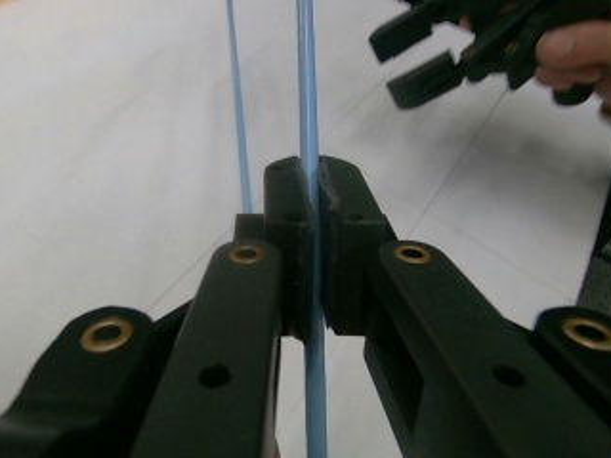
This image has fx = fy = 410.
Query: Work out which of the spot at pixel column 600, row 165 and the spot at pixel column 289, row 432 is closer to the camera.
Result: the spot at pixel column 289, row 432
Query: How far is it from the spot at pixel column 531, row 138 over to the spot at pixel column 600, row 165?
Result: 5.8 cm
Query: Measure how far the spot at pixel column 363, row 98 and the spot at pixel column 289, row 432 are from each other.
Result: 26.9 cm
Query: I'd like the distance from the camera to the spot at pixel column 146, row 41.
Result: 35.1 cm
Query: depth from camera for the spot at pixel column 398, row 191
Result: 30.2 cm
